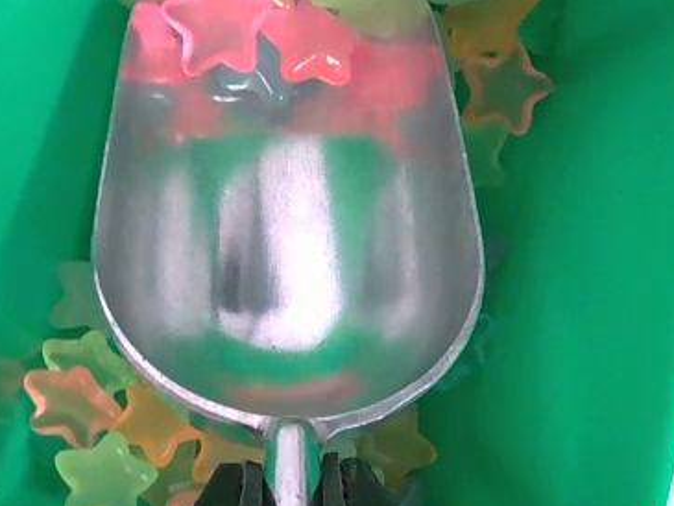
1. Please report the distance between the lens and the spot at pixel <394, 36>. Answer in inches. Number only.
5.4
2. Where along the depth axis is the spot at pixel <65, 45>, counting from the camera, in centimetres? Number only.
12.3
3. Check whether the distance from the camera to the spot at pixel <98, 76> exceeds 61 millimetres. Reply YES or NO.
YES
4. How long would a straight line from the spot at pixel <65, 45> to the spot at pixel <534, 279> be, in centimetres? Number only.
9.7
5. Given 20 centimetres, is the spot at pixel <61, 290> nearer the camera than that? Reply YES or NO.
YES
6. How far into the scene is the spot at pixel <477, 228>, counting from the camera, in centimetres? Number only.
11.9
